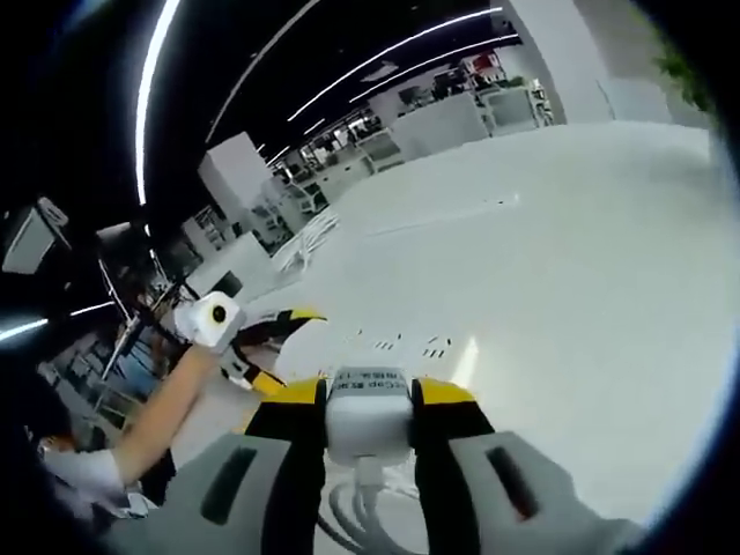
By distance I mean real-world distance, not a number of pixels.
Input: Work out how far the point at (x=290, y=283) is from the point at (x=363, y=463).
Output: 18.2 in
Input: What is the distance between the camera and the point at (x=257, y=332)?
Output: 12.2 in
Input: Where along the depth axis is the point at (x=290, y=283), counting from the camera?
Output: 19.8 in
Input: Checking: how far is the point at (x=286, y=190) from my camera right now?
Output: 156.6 in
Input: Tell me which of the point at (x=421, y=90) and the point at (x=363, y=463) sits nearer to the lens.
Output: the point at (x=363, y=463)
